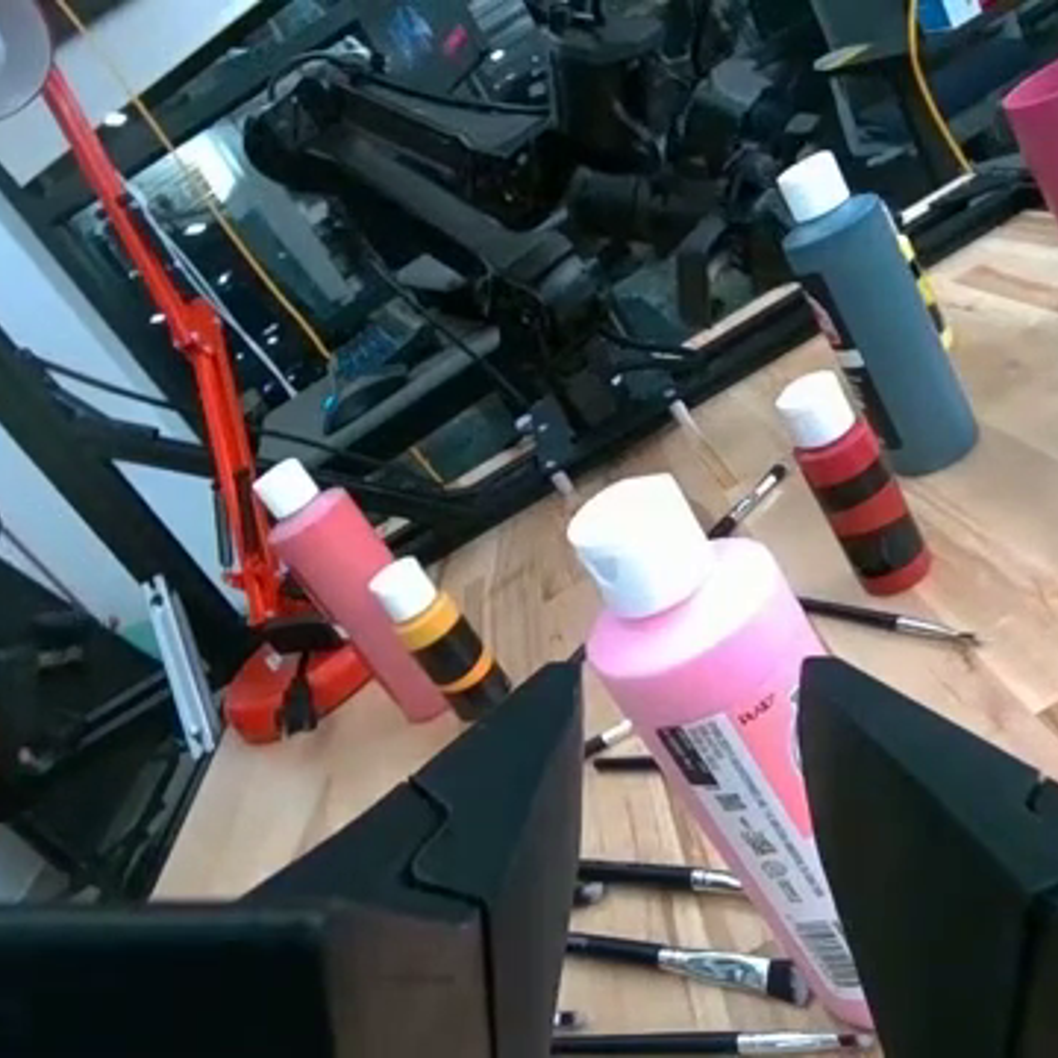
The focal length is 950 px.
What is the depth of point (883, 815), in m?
0.080
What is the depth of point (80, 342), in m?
3.215
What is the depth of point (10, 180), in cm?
316.3
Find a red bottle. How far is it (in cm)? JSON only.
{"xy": [836, 442], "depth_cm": 39.5}
